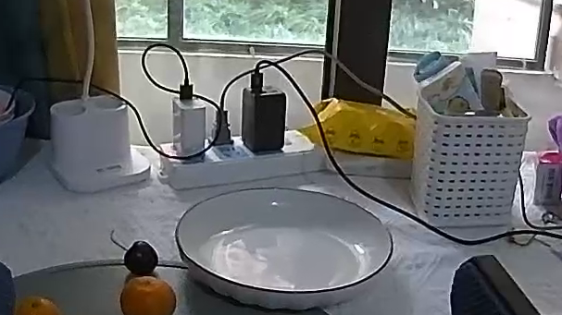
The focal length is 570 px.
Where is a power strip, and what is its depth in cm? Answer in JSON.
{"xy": [231, 163], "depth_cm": 61.1}
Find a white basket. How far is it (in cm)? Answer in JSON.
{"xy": [468, 158], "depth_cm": 49.9}
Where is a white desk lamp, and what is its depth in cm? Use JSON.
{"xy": [93, 150], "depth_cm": 61.3}
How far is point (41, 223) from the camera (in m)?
0.512
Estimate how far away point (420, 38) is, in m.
2.196
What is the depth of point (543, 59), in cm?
213.0
